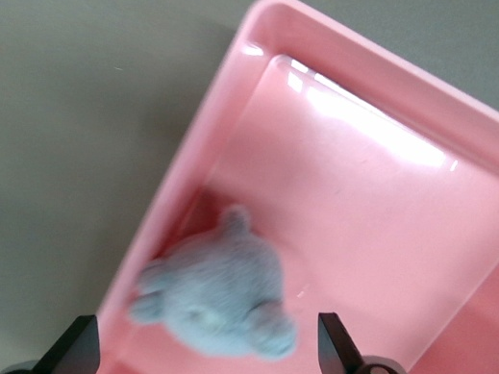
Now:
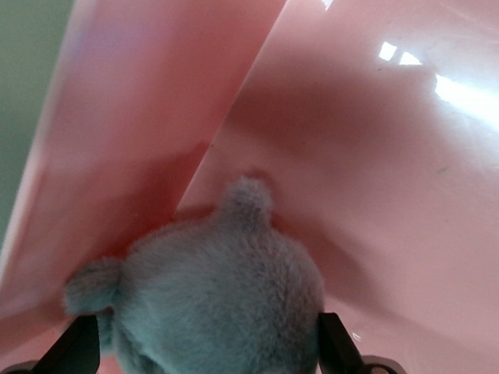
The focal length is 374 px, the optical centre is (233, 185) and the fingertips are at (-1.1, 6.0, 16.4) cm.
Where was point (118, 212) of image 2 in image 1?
[161, 233]
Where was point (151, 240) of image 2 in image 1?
[180, 247]
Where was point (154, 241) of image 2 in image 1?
[182, 247]
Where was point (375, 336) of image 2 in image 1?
[310, 291]
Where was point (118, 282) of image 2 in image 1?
[167, 272]
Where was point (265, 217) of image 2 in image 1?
[248, 226]
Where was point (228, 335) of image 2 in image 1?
[239, 290]
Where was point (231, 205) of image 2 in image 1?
[229, 220]
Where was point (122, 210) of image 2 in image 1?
[163, 231]
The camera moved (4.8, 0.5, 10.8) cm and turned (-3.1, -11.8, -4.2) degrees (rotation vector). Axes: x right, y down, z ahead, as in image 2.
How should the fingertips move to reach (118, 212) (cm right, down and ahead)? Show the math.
Same point in image 1: (161, 233)
Lens distortion: small
Corrected for the turn = (161, 233) rotated by (3.1, 11.8, 4.2) degrees = (237, 209)
Parallax in x = 237 - 118 = 119 px
Pixels from centre = 237 - 233 = 4 px
Depth = (focal length * move right - pixels from centre * move ahead) / parallax = (374 * 4.8 - 4 * 10.8) / 119 = (1795.2 - 43.2) / 119 = 1752 / 119 = 14.7 cm
Right of the camera = (x - centre x) * depth / focal length = (118 - 233) * 14.7 / 374 = -4.5 cm
Down from the camera = (y - centre y) * depth / focal length = (212 - 185) * 14.7 / 374 = 1.1 cm
Offset = (right, down, depth) - fingertips = (-4.5, 1.1, 14.7) - (-1.1, 6.0, 16.4) = (-3.4, -4.9, -1.7) cm
Would closing now pinch that exact spot? no
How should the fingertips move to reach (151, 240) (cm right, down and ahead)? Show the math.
Same point in image 1: (180, 247)
Lens distortion: small
Corrected for the turn = (180, 247) rotated by (3.1, 11.8, 4.2) degrees = (254, 225)
Parallax in x = 254 - 151 = 103 px
Pixels from centre = 254 - 233 = 21 px
Depth = (focal length * move right - pixels from centre * move ahead) / parallax = (374 * 4.8 - 21 * 10.8) / 103 = (1795.2 - 226.8) / 103 = 1568.4 / 103 = 15.2 cm
Right of the camera = (x - centre x) * depth / focal length = (151 - 233) * 15.2 / 374 = -3.3 cm
Down from the camera = (y - centre y) * depth / focal length = (240 - 185) * 15.2 / 374 = 2.2 cm
Offset = (right, down, depth) - fingertips = (-3.3, 2.2, 15.2) - (-1.1, 6.0, 16.4) = (-2.2, -3.8, -1.2) cm
Would closing now pinch that exact spot? no
